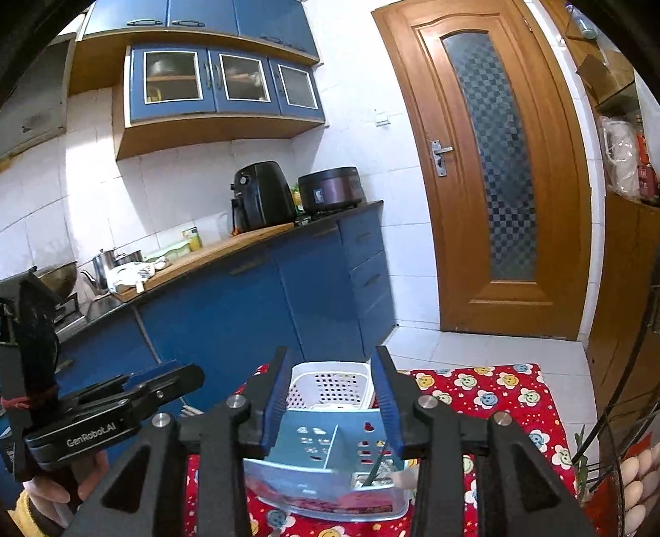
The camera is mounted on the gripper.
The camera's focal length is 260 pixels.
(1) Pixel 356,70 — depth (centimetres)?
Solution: 115.1
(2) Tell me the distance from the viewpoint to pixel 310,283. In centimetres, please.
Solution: 98.0
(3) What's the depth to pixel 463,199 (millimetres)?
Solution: 1110
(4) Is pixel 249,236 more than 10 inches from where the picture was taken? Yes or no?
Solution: Yes
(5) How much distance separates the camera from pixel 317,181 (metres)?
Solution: 1.214
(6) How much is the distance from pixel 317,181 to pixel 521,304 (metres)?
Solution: 1.220
